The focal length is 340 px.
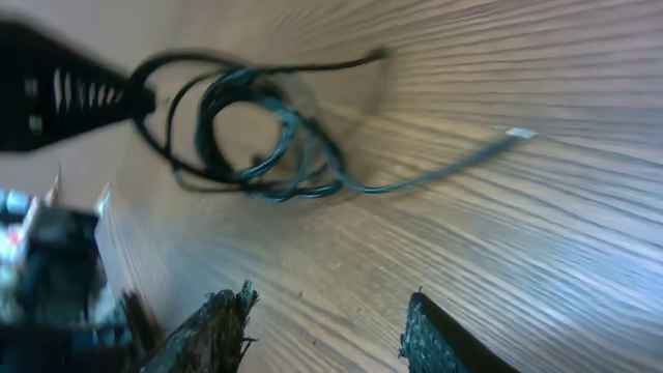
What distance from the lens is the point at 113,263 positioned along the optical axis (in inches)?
26.80

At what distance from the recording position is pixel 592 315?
15.8 centimetres

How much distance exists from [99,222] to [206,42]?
0.542 m

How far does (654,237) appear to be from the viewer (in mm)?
150

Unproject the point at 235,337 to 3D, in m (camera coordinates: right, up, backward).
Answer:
(-0.023, -0.038, -0.083)

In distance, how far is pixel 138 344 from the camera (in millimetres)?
429

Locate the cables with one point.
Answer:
(259, 140)

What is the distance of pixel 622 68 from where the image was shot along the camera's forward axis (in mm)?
177

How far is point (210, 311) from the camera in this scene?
7.7 cm

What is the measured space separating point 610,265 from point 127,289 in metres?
0.663

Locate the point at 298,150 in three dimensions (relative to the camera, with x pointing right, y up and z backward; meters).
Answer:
(-0.031, 0.036, -0.352)

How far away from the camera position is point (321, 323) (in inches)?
10.55

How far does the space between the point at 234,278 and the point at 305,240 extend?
115mm

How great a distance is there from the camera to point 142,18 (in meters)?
0.813

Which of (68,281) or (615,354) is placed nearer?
(615,354)

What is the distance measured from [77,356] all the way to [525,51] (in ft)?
1.728

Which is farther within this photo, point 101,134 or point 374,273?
point 101,134

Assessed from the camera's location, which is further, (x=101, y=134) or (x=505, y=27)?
(x=101, y=134)
